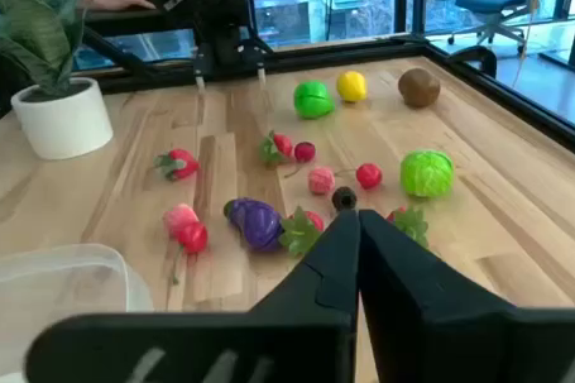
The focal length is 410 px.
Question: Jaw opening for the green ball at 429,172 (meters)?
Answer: 0.047 m

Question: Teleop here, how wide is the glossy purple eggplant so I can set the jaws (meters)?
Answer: 0.032 m

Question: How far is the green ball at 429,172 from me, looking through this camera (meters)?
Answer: 0.373 m

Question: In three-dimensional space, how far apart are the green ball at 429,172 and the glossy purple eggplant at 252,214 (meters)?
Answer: 0.161 m

